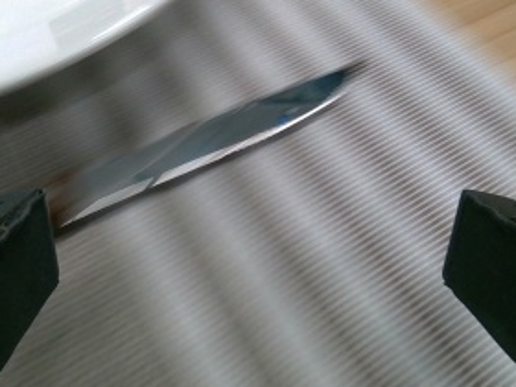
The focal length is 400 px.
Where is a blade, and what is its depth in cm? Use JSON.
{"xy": [209, 139], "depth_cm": 13.4}
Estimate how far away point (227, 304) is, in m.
0.110
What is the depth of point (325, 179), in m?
0.128
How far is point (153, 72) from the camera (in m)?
0.146
